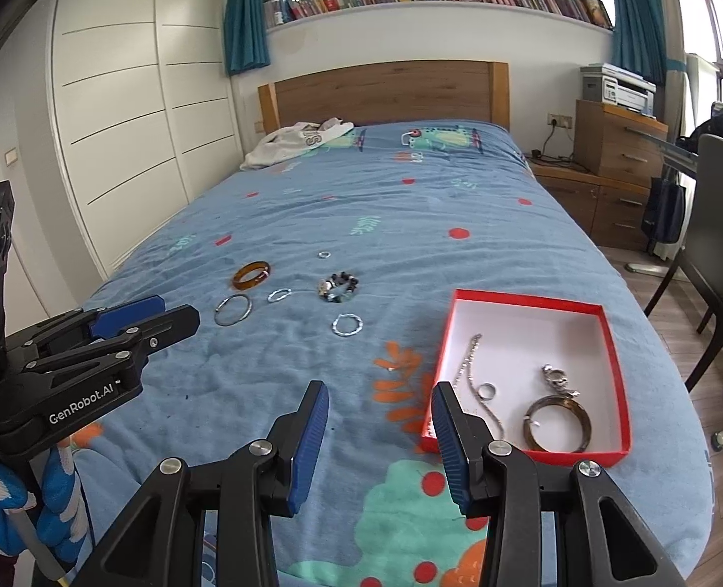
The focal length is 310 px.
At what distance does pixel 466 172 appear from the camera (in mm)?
961

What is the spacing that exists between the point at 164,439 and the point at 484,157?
4.559 ft

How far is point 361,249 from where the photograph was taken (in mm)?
576

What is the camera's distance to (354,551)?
0.194 m

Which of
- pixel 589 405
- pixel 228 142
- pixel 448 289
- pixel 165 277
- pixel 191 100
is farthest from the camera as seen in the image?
pixel 228 142

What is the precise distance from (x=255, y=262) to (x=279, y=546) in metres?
0.490

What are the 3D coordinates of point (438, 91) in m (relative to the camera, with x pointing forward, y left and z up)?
(1.479, -0.424, 1.179)

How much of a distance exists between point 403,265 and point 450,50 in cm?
166.2

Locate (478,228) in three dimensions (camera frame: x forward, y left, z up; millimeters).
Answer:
(604, -243, 138)

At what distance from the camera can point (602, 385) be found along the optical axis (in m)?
0.259

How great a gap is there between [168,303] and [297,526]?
47.8 centimetres

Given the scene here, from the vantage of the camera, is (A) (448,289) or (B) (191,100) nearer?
(A) (448,289)

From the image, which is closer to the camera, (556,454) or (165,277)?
(556,454)

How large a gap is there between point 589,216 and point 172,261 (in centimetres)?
190.3

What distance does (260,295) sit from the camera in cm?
49.7

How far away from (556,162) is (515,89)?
50.5 centimetres

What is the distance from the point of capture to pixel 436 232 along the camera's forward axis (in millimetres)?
603

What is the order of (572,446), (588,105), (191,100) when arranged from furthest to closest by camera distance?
(191,100), (588,105), (572,446)

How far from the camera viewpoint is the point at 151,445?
0.287 m

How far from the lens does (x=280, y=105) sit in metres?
1.725

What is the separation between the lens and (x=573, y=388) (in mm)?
272

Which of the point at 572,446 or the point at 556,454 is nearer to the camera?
the point at 556,454

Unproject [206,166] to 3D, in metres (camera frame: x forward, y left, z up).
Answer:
(1.666, 0.989, 0.809)
